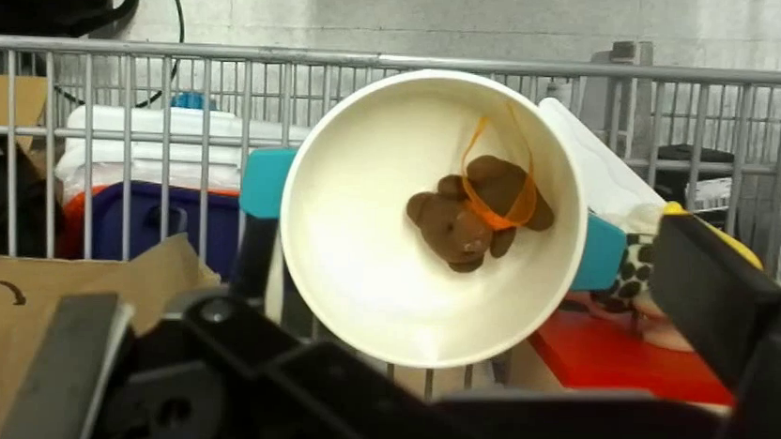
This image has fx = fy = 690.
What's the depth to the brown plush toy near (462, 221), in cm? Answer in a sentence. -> The range from the camera to the brown plush toy near (462, 221) is 30.7 cm.
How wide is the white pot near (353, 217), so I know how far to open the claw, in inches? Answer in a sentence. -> The physical width of the white pot near (353, 217) comes out to 4.9 in.
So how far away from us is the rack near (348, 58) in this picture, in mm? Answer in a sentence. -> The estimated depth of the rack near (348, 58) from the camera is 329 mm.
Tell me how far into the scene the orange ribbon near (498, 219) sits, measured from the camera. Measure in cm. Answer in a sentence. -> From where the picture was taken, the orange ribbon near (498, 219) is about 30.8 cm away.
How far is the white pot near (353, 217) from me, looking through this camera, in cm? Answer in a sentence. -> Looking through the camera, the white pot near (353, 217) is about 31.6 cm away.
